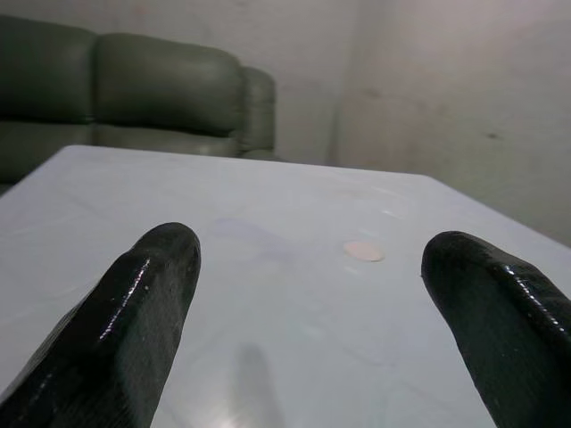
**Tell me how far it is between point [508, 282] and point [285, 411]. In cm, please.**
15.7 cm.

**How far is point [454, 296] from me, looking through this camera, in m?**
0.087 m.

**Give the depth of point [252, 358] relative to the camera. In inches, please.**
8.7 in.

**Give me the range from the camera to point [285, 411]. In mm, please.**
190 mm.

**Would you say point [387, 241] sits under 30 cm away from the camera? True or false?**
False.

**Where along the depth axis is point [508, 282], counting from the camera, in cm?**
7.0 cm.

